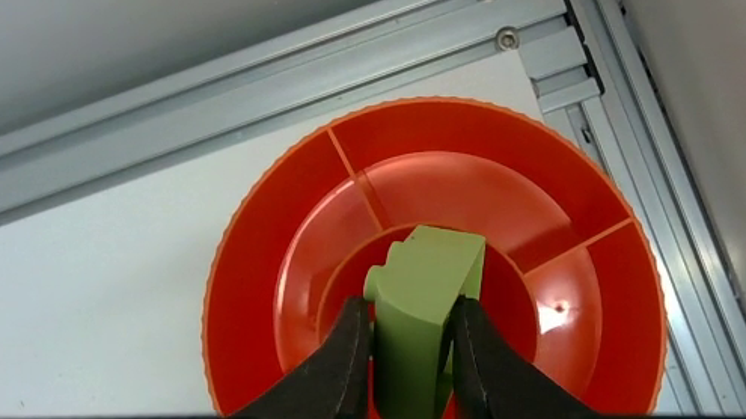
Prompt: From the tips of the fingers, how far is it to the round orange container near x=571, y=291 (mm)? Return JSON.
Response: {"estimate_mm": 98}

